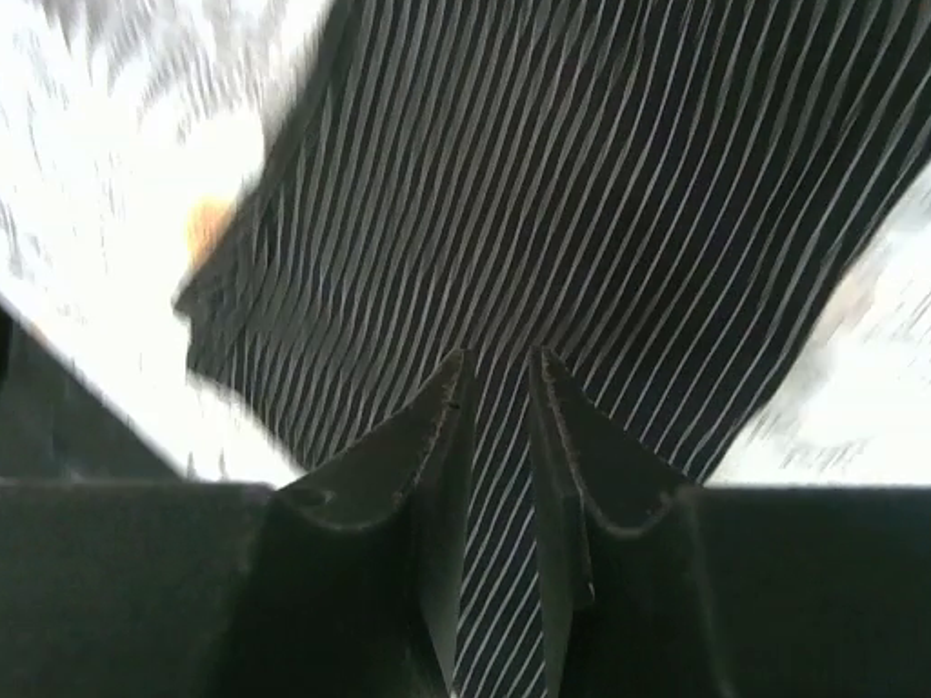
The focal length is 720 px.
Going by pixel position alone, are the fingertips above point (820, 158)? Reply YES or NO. NO.
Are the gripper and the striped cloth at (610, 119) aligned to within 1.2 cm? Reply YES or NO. NO
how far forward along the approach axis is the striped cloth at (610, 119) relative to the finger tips Close to 69 mm.
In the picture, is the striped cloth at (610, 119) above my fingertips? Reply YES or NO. YES.
